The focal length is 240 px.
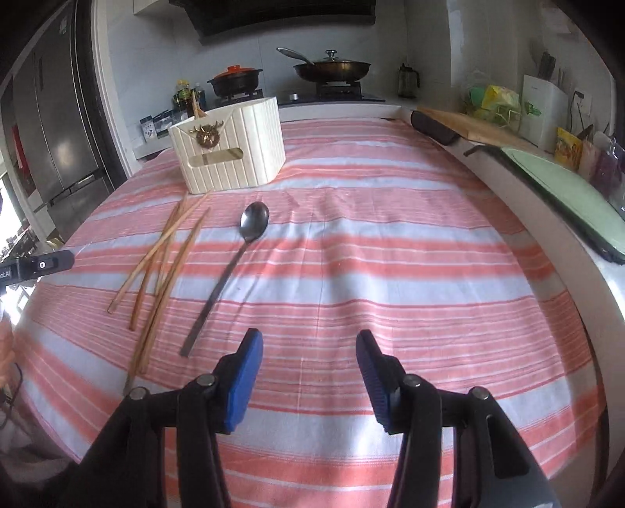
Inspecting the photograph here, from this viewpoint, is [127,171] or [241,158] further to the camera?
[127,171]

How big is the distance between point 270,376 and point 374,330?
0.08 meters

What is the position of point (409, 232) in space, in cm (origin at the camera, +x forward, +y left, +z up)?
(22.7, -10.3, 3.8)

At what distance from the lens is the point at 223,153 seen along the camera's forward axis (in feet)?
0.98

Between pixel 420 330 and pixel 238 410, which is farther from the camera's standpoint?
pixel 420 330

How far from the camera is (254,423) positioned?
11.8 centimetres

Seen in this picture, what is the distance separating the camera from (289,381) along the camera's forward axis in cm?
13.8

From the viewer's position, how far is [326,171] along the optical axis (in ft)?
1.13

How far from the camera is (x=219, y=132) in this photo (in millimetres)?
272

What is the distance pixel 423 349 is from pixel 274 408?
0.10 m

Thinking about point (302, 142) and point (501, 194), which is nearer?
point (501, 194)

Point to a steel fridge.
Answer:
(59, 129)

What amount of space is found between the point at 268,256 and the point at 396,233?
128 mm

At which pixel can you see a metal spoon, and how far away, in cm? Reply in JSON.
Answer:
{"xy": [234, 258], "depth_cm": 22.6}

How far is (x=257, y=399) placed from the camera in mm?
131

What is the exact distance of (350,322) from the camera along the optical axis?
0.535 feet

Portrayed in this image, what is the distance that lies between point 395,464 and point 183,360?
15.8 centimetres

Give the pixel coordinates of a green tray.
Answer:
(566, 195)

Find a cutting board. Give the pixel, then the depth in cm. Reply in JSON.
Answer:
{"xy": [469, 125], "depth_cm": 33.4}

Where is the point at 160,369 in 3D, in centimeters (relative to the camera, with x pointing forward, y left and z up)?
(14.5, 11.2, -7.6)

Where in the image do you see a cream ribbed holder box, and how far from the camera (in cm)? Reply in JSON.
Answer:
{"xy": [231, 147], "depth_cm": 28.8}

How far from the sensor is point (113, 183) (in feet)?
2.38

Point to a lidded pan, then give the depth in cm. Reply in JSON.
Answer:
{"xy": [332, 68], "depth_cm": 64.9}
